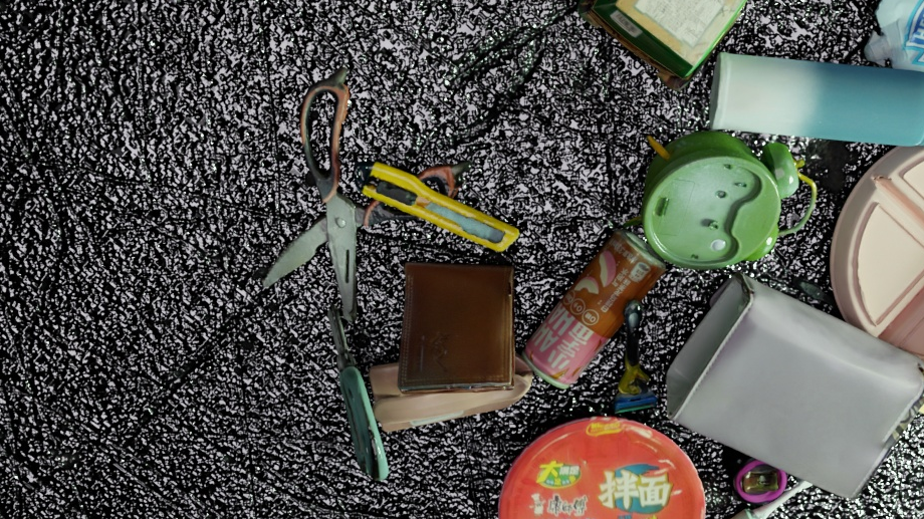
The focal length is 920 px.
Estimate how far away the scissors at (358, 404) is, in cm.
82.5
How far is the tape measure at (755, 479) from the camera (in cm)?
89.7
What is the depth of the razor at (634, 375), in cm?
84.1
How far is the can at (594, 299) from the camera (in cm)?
82.9
